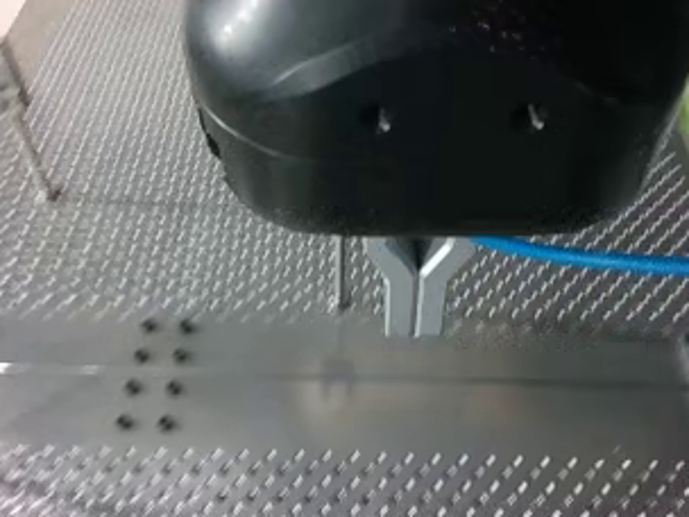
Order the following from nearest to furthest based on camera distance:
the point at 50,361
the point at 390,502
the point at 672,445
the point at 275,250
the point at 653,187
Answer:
the point at 390,502 → the point at 672,445 → the point at 50,361 → the point at 275,250 → the point at 653,187

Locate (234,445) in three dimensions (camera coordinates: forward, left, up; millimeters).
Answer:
(504, 80, -137)

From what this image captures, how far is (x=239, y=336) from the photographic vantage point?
1.865 ft

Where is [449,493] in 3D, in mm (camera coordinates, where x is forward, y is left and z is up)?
(482, -74, -166)

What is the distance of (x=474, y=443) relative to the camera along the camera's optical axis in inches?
20.02

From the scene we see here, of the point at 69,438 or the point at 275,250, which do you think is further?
the point at 275,250

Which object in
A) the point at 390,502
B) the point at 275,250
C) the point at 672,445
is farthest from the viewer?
the point at 275,250

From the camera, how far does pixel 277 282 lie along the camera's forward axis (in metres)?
0.61

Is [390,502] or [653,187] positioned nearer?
[390,502]

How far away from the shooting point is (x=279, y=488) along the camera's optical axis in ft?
1.58

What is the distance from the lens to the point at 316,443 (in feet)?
1.66

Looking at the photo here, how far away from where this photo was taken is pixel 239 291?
1.975 ft

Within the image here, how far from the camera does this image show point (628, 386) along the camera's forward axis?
21.47 inches

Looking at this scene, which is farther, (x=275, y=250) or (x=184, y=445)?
(x=275, y=250)

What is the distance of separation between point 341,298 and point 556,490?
22.7 cm

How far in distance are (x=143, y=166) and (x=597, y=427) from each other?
492 millimetres

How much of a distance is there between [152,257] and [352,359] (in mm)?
209

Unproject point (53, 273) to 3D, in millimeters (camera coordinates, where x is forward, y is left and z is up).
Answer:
(610, 254, -13)

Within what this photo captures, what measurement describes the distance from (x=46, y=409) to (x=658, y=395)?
47.2 cm

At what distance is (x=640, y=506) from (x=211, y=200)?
45.5cm

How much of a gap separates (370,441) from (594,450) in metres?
0.17

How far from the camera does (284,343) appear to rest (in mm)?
566

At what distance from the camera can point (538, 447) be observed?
50.8 centimetres
